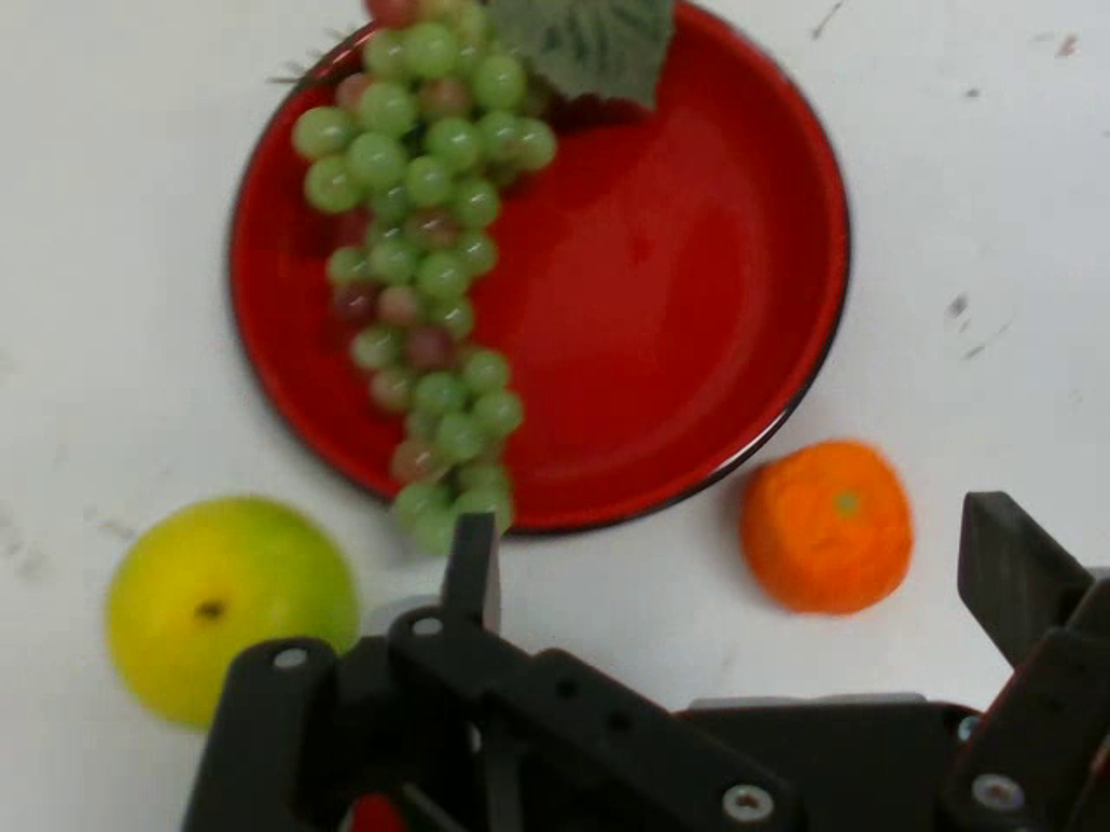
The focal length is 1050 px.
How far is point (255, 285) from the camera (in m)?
0.40
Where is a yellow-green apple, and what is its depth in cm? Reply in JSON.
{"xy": [228, 600], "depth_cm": 34.0}
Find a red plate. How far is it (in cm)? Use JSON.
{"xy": [694, 295], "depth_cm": 41.8}
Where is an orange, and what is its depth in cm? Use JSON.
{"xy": [828, 526], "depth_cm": 34.4}
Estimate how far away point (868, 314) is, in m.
0.42
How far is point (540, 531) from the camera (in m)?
0.38
